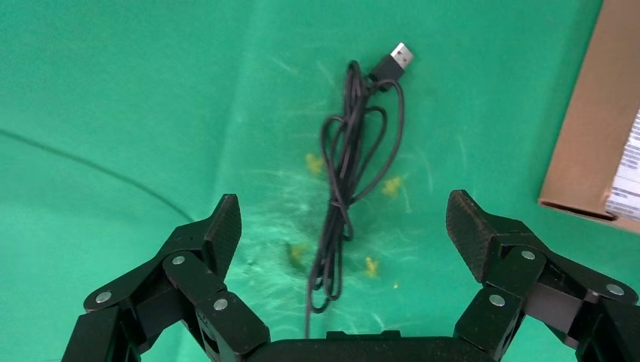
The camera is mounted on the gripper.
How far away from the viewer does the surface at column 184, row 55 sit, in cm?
17.7 cm
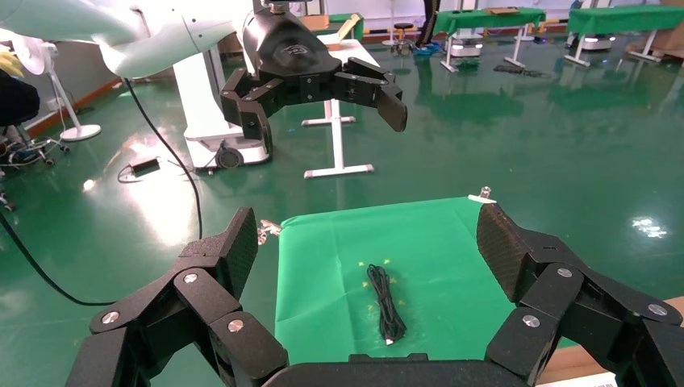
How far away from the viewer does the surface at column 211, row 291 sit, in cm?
9.4 cm
